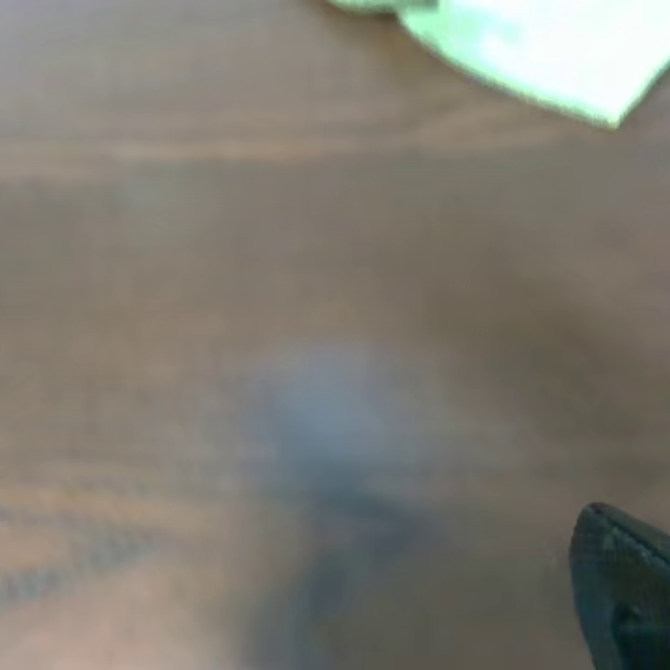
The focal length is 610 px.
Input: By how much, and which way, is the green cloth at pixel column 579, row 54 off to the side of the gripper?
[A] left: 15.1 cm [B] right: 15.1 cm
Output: [B] right: 15.1 cm
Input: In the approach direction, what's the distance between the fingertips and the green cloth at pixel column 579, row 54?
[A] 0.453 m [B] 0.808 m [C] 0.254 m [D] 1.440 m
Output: [C] 0.254 m
